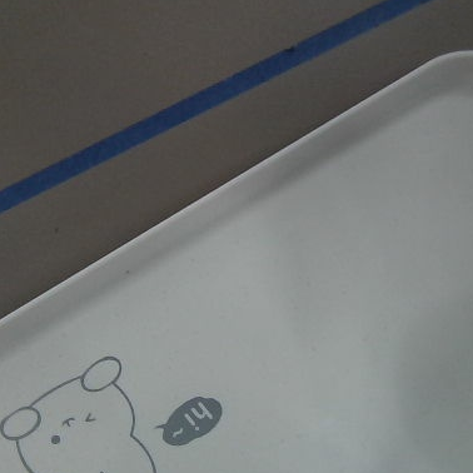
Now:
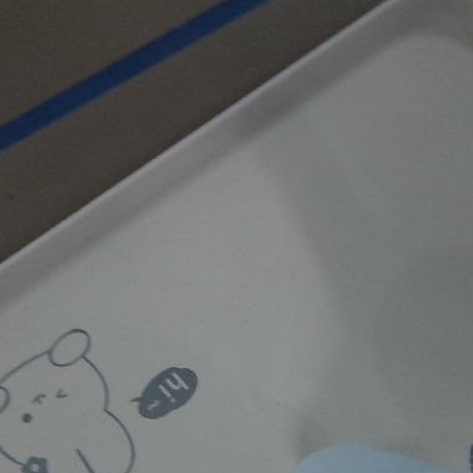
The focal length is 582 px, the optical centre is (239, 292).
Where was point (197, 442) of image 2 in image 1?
[218, 471]
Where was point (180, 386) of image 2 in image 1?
[205, 415]
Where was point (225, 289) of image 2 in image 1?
[252, 324]
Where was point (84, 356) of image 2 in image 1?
[114, 382]
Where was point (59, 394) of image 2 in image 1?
[88, 418]
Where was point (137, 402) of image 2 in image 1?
[162, 429]
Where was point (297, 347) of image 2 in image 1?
[320, 383]
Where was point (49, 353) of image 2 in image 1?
[81, 378]
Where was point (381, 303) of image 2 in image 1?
[403, 344]
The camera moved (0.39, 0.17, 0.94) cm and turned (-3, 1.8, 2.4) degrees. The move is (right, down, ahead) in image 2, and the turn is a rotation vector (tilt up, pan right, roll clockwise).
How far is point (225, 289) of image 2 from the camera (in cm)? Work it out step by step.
In image 1: (252, 324)
Lens distortion: small
With the camera's turn undone = (252, 324) rotated by (3, -1.8, -2.4) degrees = (234, 293)
Shift in x = 234 − 225 = 9 px, too small to triangulate
Depth by eye ≈ 24.6 cm
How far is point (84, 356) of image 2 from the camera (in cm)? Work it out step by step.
In image 1: (114, 382)
Lens distortion: small
With the camera's turn undone = (114, 382) rotated by (3, -1.8, -2.4) degrees = (99, 357)
Shift in x = 99 − 84 = 15 px
Pixels from centre = 99 − 239 = -140 px
Depth = (focal length × move right − pixels from centre × move ahead) ÷ shift = (582 × 0.39 − (-140) × 0.94) ÷ 15 = (226.98 − (-131.6)) ÷ 15 = 358.58 ÷ 15 = 23.9 cm
